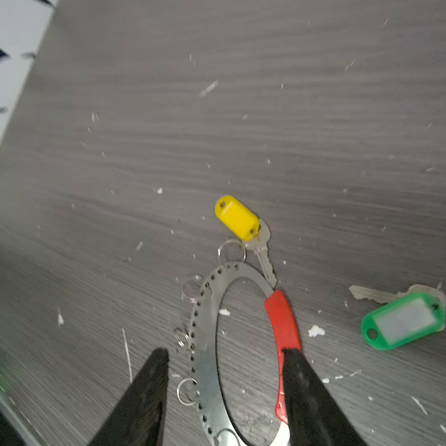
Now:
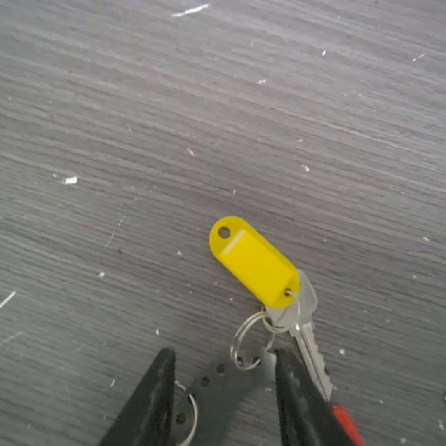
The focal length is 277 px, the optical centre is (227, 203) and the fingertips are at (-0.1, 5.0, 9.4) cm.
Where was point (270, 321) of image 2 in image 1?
[243, 247]
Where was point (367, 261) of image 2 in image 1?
[302, 209]
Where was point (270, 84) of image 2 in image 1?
[249, 117]
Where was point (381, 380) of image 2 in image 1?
[307, 277]
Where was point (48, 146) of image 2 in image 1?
[150, 177]
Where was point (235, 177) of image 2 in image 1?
[230, 174]
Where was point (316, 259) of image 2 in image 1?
[271, 212]
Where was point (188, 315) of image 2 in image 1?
[208, 247]
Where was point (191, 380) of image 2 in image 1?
[206, 277]
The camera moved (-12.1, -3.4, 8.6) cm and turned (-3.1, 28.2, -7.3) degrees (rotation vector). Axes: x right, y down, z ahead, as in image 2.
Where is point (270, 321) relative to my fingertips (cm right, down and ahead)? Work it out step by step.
In image 1: (243, 247)
Lens distortion: small
Corrected for the turn = (243, 247) rotated by (3.1, -28.2, 7.3) degrees = (94, 228)
Shift in x = 94 - 270 = -176 px
Pixels from centre = 94 - 227 = -133 px
Depth = (focal length × move right - pixels from centre × move ahead) / shift = (277 × (-12.1) - (-133) × 8.6) / (-176) = (-3351.7 - (-1143.8)) / (-176) = -2207.9 / (-176) = 12.5 cm
Right of the camera ≈ 2.0 cm
Down from the camera ≈ 5.0 cm
From the fingertips = (right, down, depth) - fingertips = (2.0, 5.0, 12.5) - (-0.1, 5.0, 9.4) = (2.1, 0.0, 3.1) cm
Is that point where the fingertips would close? no
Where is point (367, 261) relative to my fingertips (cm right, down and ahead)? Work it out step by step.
In image 1: (302, 209)
Lens distortion: small
Corrected for the turn = (302, 209) rotated by (3.1, -28.2, 7.3) degrees = (163, 194)
Shift in x = 163 - 367 = -204 px
Pixels from centre = 163 - 227 = -64 px
Depth = (focal length × move right - pixels from centre × move ahead) / shift = (277 × (-12.1) - (-64) × 8.6) / (-204) = (-3351.7 - (-550.4)) / (-204) = -2801.3 / (-204) = 13.7 cm
Right of the camera ≈ 6.9 cm
Down from the camera ≈ 2.7 cm
From the fingertips = (right, down, depth) - fingertips = (6.9, 2.7, 13.7) - (-0.1, 5.0, 9.4) = (7.0, -2.3, 4.3) cm
Is that point where the fingertips would close? no
